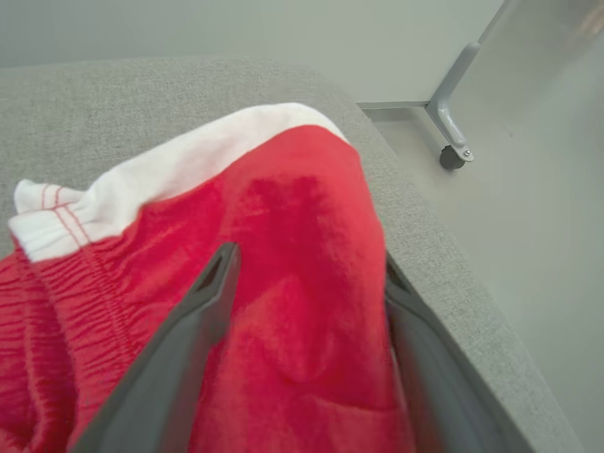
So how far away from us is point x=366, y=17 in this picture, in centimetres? The camera is 60.7 centimetres from point x=366, y=17.
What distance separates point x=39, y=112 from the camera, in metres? Roughly 0.189 metres from the viewpoint.
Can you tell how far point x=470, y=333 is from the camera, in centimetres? The depth is 18.6 centimetres.
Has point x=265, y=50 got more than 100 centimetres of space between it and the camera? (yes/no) no
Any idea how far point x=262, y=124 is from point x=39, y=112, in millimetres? Just about 162 millimetres.
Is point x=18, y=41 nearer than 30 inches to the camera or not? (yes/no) yes
